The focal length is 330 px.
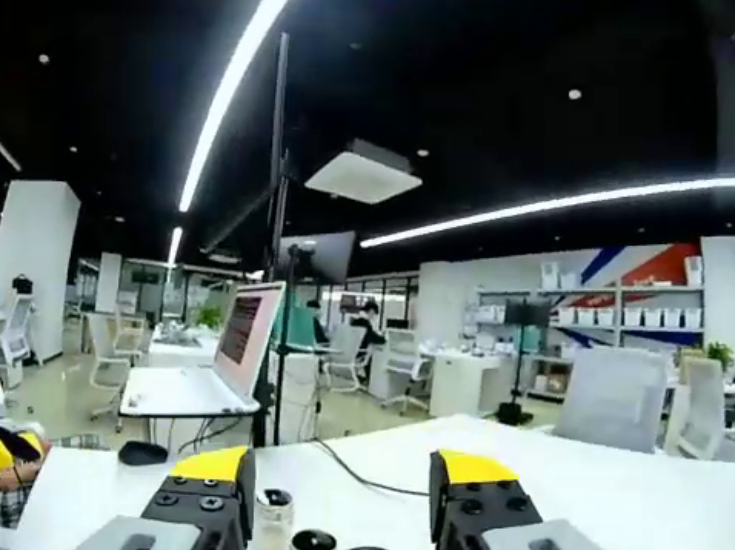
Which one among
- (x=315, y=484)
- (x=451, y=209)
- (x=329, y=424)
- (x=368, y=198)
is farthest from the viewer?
(x=451, y=209)

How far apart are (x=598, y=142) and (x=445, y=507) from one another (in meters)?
3.534

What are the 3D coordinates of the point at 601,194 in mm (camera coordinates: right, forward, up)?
(2456, 2671, 902)

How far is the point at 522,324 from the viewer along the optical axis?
11.384 feet

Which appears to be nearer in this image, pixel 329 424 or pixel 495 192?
pixel 329 424

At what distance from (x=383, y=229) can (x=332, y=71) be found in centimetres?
300.1

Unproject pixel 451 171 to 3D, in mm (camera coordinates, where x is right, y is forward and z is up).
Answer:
(942, 3428, 1170)

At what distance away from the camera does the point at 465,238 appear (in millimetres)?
5235

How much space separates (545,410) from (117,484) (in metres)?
4.566

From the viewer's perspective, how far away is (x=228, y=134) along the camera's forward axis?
284.3 centimetres

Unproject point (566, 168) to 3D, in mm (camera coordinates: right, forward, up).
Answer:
(2205, 2965, 1224)

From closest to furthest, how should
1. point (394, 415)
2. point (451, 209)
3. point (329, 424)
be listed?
point (329, 424), point (394, 415), point (451, 209)

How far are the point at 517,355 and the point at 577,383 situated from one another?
3.103 metres

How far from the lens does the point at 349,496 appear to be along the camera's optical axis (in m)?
0.449

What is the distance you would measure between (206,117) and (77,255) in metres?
3.913

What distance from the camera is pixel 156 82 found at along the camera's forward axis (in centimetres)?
190.6

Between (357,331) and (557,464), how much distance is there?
2.350 metres

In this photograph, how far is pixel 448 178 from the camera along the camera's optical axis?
361.2cm

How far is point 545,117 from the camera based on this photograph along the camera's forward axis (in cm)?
231.4

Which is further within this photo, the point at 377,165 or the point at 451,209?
the point at 451,209

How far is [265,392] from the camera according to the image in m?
0.691

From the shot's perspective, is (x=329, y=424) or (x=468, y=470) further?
(x=329, y=424)

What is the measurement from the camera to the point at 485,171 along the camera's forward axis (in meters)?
3.352
